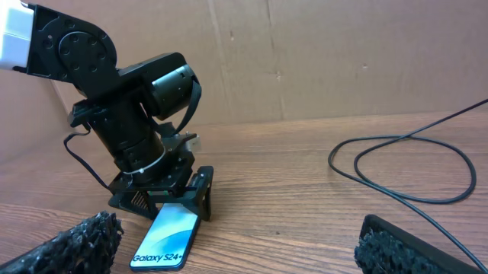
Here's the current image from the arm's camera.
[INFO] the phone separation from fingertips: 10.7 inches
